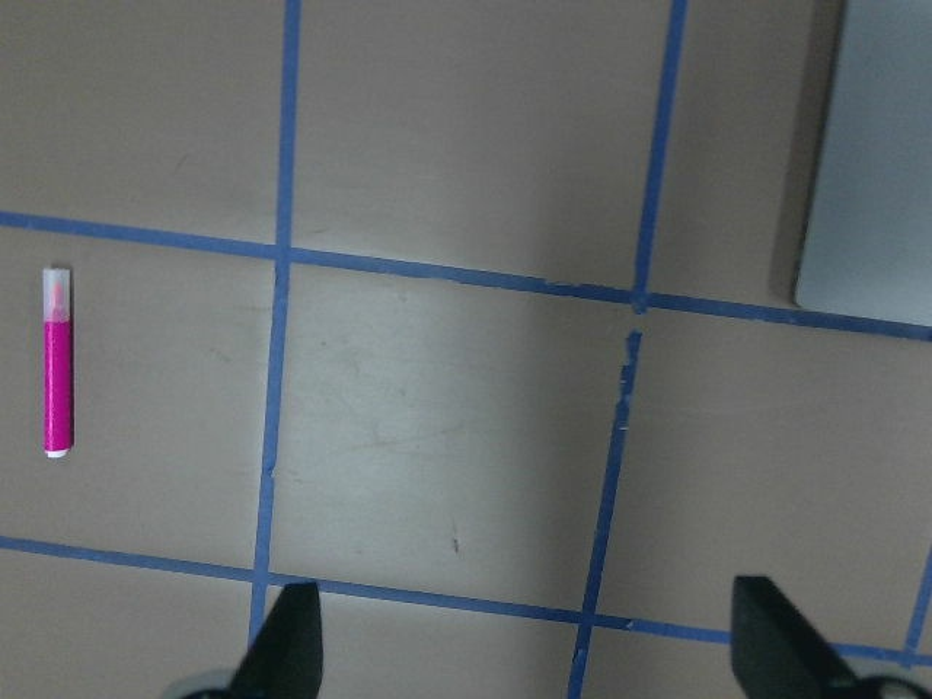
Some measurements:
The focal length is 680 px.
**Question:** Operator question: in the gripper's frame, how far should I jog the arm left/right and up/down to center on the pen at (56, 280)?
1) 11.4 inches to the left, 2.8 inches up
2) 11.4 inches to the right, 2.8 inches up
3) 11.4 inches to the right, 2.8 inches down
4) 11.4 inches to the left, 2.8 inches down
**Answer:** 1) 11.4 inches to the left, 2.8 inches up

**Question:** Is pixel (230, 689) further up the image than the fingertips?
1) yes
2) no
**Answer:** 2) no

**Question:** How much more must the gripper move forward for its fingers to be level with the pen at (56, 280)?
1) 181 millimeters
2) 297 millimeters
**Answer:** 2) 297 millimeters

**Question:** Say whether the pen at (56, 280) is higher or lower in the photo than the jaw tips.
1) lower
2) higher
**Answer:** 2) higher

